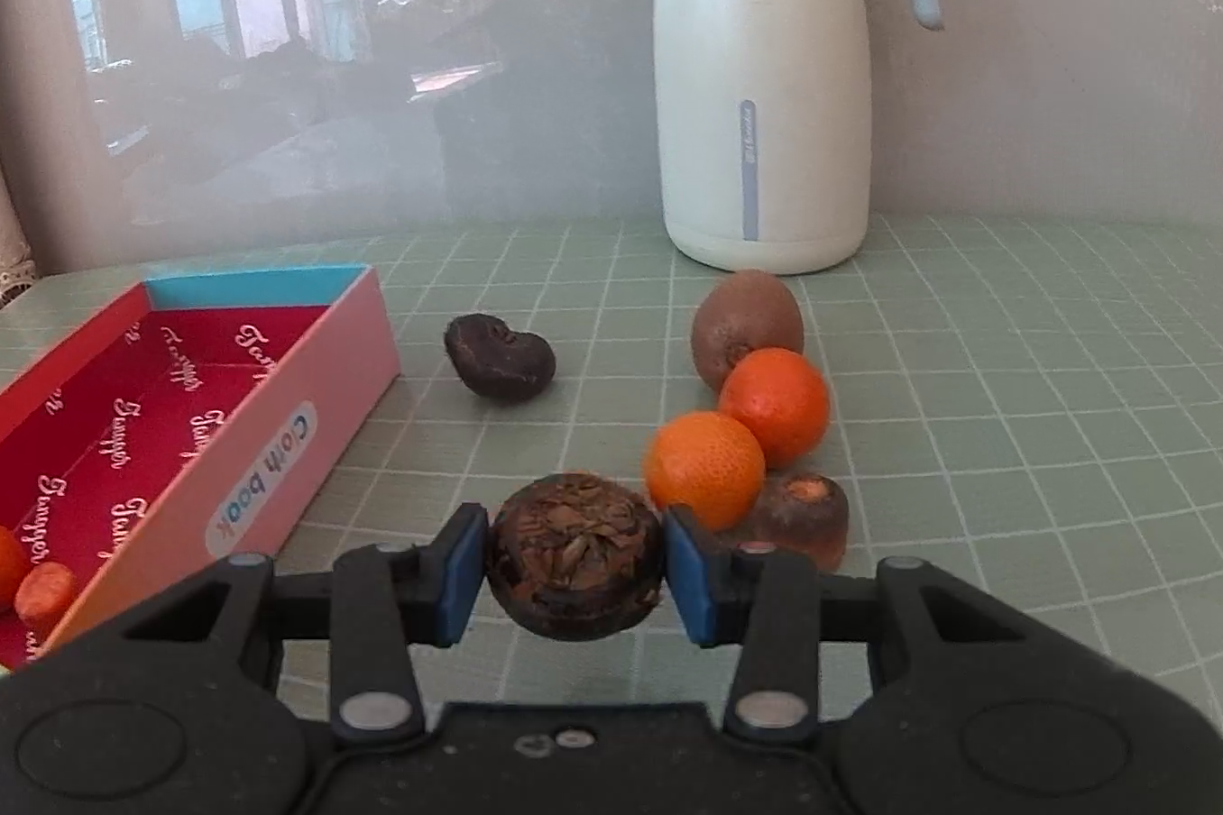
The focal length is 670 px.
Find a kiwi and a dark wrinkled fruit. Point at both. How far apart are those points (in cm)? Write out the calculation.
Kiwi: pixel (749, 311), depth ≈ 25.2 cm
Dark wrinkled fruit: pixel (574, 546), depth ≈ 11.3 cm
Offset across the image ≈ 8.4 cm
Depth offset = 25.2 - 11.3 = 13.9 cm
Straight-line distance = √(offset across the image² + depth offset²) = √(8.4² + 13.9²) = 16.2 cm
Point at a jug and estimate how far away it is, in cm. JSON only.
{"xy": [764, 62], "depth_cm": 30.5}
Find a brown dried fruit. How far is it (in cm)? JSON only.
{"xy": [799, 510], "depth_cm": 18.4}
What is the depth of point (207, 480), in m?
0.184
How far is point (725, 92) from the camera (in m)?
0.318
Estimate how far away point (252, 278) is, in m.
0.315
